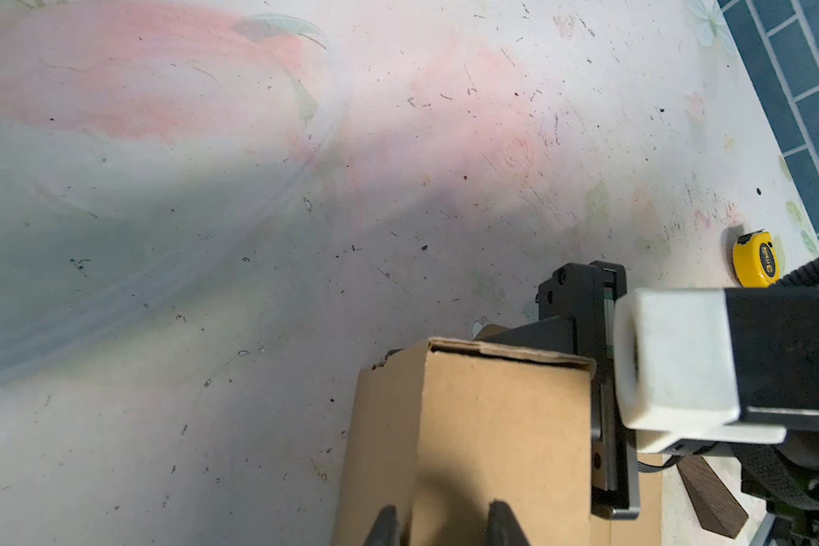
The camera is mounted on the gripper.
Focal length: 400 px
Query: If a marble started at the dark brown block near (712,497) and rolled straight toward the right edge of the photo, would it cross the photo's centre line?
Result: no
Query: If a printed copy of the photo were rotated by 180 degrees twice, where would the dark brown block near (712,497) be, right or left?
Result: right
